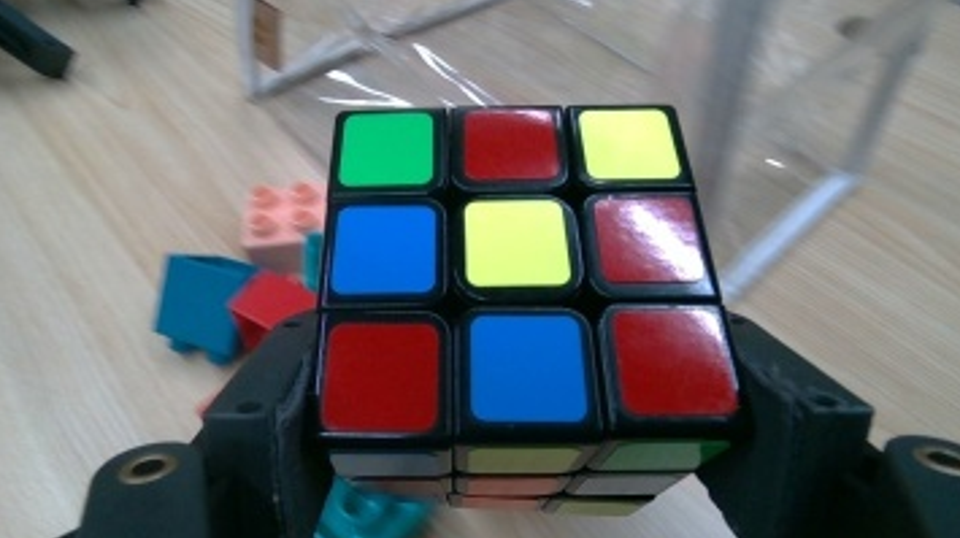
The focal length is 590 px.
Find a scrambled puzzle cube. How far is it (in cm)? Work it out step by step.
Location: (528, 379)
Endpoints: (320, 309), (723, 309)
Apparent size = 723 - 320 = 403 px
Physical size: about 5.5 cm
Distance = focal length * physical size / apparent size = 590 * 5.5 / 403 = 8.1 cm
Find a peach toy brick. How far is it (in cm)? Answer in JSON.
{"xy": [282, 217], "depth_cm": 23.2}
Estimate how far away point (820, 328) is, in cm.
23.2
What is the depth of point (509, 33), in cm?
35.6
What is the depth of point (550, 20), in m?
0.367
